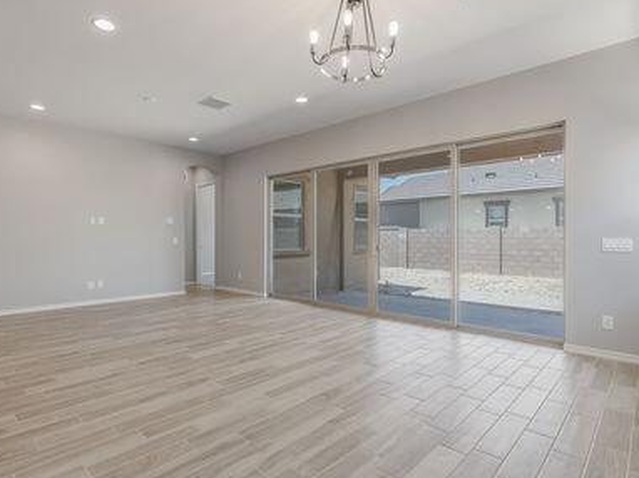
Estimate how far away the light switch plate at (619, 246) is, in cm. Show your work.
Edges: (601, 244), (633, 245)
Physical size: about 30.9 cm
Size in pixels = sqrt((633 - 601)^2 + (245 - 244)^2) = 32 px
Focal length: about 370 px
Distance from the camera = focal length * physical size / size in pixels = 370 * 30.9 / 32 = 357.3 cm
